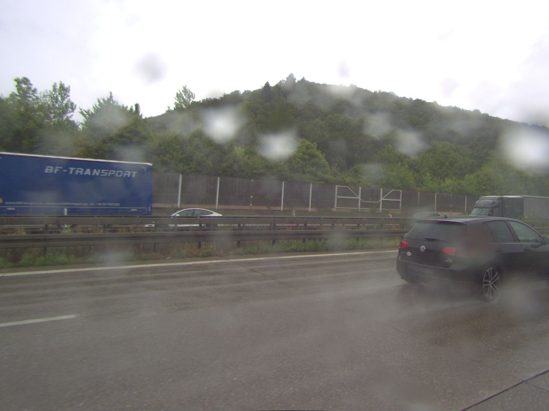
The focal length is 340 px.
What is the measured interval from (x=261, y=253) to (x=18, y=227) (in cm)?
673

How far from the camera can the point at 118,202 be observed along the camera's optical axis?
21.0m

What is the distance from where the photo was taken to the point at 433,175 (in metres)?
54.5

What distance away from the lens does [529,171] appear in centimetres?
7043

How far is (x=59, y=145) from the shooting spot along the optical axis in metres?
32.8

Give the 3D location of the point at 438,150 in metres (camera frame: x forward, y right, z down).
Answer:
(71.13, 35.47, -11.37)

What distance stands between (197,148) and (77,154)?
10.8 meters

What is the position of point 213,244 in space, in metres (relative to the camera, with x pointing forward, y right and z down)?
(11.66, -2.07, 1.27)

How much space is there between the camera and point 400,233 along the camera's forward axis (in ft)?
16.5

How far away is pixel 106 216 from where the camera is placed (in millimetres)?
9581

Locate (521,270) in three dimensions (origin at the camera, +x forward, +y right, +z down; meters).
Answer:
(6.12, 4.66, 1.18)

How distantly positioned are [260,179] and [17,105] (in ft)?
76.3

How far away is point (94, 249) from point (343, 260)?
24.2 feet

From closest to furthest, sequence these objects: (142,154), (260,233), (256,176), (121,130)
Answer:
(260,233), (121,130), (142,154), (256,176)

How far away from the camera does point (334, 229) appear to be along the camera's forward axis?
13128 mm

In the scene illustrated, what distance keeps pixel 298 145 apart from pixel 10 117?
100 feet

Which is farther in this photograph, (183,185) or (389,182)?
(389,182)

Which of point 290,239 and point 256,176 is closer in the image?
point 290,239

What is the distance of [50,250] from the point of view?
8768 millimetres

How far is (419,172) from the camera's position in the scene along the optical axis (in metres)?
61.1

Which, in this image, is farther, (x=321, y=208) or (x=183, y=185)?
(x=321, y=208)

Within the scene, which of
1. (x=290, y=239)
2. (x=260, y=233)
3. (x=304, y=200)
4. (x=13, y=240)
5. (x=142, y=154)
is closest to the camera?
(x=13, y=240)

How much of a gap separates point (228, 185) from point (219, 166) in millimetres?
2086
